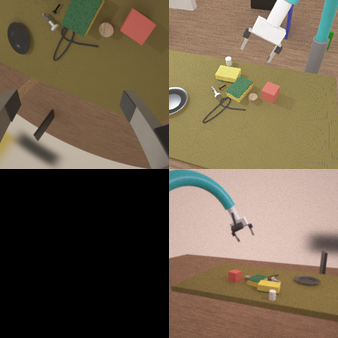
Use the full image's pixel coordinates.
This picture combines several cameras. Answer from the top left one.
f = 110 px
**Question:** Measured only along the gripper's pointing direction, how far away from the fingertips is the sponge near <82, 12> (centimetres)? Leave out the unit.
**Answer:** 21.3

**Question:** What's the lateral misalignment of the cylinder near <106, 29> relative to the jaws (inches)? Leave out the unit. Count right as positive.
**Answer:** +3.5

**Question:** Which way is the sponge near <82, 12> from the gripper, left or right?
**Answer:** right

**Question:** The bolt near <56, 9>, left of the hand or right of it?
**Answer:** left

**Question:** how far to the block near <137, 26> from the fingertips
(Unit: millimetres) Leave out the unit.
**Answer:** 207

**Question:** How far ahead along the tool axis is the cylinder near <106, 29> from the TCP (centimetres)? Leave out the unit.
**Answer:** 20.7

